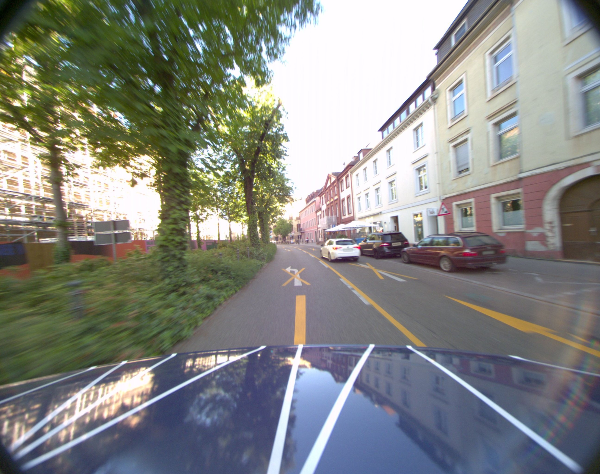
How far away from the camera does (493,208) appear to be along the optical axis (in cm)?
1044

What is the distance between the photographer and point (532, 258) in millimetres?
8767

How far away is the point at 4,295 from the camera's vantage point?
3550 mm

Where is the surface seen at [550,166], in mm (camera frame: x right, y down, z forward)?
(9403, -2760, 7943)

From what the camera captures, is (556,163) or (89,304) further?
(556,163)

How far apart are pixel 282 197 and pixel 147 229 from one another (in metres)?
16.5

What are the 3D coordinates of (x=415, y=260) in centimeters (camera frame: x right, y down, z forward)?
(532, 97, 982)

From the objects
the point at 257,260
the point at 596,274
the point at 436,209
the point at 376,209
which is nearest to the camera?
the point at 596,274

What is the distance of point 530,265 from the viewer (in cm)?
816

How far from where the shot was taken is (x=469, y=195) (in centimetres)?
1177

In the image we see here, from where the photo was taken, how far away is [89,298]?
375 centimetres

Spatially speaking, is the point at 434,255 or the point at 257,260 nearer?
the point at 434,255

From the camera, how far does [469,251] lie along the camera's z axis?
7.13 meters

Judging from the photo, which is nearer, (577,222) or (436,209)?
(577,222)

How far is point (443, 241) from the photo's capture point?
8.14 meters

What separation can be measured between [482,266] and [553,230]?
396 centimetres

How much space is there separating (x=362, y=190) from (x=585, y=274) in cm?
2080

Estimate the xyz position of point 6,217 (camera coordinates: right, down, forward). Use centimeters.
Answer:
(-2225, -161, 1592)

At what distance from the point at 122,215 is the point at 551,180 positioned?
116ft

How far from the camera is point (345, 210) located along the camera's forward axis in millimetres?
32436

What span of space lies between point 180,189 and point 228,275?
9.87ft

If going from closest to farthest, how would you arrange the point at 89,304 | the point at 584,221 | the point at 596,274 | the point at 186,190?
the point at 89,304 → the point at 186,190 → the point at 596,274 → the point at 584,221

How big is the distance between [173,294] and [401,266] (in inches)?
395
